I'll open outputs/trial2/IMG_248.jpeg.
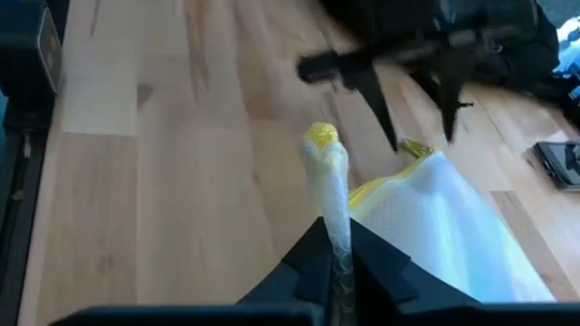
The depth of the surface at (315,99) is 35.8 centimetres.
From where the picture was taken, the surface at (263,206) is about 26.3 centimetres away.
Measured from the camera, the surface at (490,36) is 25.9 centimetres away.
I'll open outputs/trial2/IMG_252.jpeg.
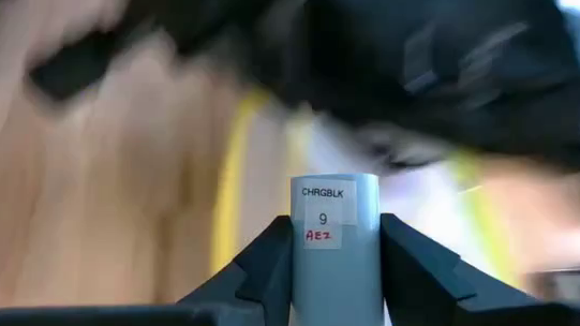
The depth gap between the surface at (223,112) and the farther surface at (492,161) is 8.7 centimetres.
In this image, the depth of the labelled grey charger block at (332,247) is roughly 9.1 centimetres.
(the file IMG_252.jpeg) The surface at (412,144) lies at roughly 30.5 centimetres from the camera.
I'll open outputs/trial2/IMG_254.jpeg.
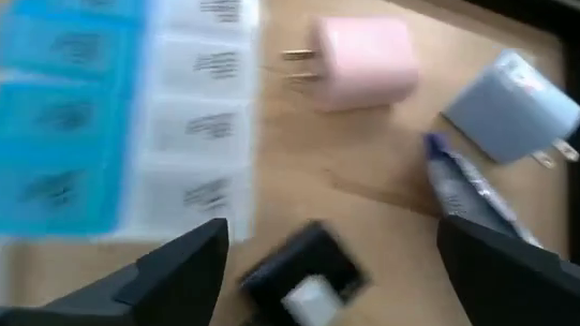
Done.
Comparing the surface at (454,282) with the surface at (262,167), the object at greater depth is the surface at (262,167).
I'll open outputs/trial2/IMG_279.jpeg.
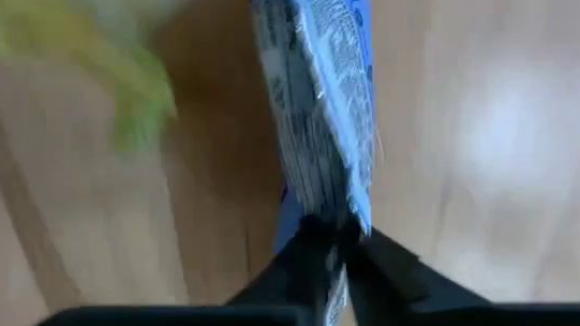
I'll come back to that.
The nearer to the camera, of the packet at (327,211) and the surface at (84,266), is the packet at (327,211).
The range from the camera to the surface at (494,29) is 11.9 centimetres.
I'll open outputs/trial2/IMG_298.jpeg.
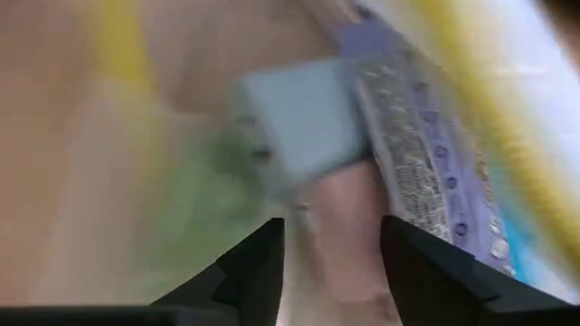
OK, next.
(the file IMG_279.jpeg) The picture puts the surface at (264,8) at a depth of 7.7 centimetres.
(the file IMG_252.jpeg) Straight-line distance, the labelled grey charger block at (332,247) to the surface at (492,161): 32.9 centimetres.
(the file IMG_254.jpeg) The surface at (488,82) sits 15.0 centimetres from the camera.
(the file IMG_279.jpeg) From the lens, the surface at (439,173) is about 13.7 centimetres away.
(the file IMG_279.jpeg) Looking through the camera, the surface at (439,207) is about 14.4 centimetres away.
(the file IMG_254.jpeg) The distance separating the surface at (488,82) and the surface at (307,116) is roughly 8.2 centimetres.
